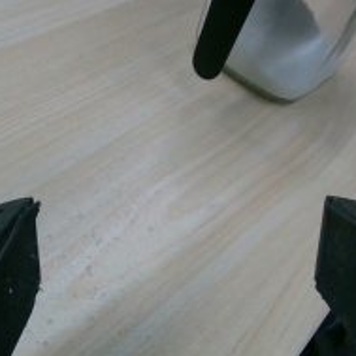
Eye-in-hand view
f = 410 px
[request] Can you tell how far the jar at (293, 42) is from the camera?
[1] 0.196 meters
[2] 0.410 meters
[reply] [1]
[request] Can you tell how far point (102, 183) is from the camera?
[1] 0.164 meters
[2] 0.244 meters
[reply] [1]
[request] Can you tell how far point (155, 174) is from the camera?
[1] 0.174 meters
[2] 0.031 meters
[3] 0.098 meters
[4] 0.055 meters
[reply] [1]
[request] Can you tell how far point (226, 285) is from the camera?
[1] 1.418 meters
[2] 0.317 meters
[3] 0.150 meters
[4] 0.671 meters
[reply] [3]
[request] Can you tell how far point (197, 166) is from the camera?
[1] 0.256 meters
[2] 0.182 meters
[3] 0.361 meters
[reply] [2]
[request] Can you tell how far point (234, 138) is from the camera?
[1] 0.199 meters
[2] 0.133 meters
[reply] [1]
